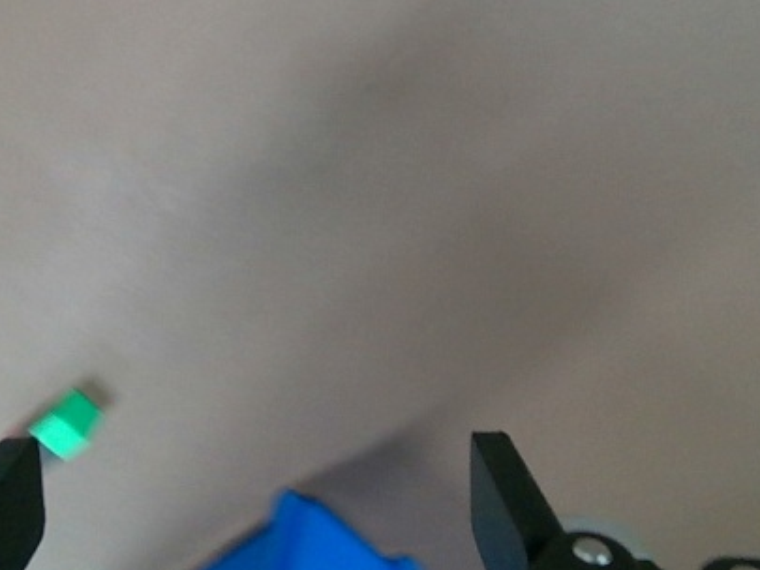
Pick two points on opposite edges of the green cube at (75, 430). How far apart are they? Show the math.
Real span ≈ 4.5 cm
Endpoints: (51, 407), (89, 444)
Span in the image = √((89 − 51)² + (444 − 407)²) = 53 px
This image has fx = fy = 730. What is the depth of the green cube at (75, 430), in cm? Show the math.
Depth = focal length × real span / span in the image = 730 × 4.5 / 53 = 62.0 cm
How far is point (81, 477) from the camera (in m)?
0.676
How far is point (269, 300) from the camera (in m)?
0.557
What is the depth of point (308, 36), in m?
0.470
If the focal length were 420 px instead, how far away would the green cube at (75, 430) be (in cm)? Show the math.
Depth = focal length × real span / span in the image = 420 × 4.5 / 53 = 35.7 cm
